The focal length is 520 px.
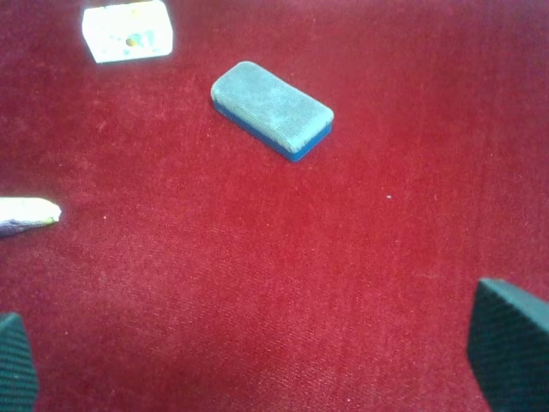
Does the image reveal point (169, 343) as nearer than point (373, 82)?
Yes

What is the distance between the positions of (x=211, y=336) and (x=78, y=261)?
5.10 inches

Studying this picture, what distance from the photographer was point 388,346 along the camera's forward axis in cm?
36.7

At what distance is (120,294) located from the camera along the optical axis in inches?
15.84

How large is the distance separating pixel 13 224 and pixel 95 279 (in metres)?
0.083

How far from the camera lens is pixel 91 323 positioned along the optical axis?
1.283 ft

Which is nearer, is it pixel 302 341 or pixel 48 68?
pixel 302 341

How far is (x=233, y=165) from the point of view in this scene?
46.8 centimetres

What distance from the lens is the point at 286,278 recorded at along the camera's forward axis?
40.1cm

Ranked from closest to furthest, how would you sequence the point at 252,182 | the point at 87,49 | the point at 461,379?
the point at 461,379, the point at 252,182, the point at 87,49

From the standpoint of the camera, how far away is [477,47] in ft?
1.755

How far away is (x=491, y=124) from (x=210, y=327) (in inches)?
12.03

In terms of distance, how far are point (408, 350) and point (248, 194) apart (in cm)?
18.1

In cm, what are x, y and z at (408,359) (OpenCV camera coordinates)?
(8.8, 9.7, 36.1)

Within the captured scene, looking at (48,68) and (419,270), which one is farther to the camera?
(48,68)

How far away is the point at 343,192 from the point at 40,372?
266 millimetres

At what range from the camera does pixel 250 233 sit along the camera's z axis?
0.426 meters

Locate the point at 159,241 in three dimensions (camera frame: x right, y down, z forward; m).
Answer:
(-0.098, 0.020, 0.427)

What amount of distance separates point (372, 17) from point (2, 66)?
399mm

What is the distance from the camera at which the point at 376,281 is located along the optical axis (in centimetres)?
39.5

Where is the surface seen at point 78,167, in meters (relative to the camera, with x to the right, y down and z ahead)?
(-0.181, -0.044, 0.477)

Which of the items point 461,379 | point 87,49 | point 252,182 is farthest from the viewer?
point 87,49

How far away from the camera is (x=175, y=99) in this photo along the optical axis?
1.708ft
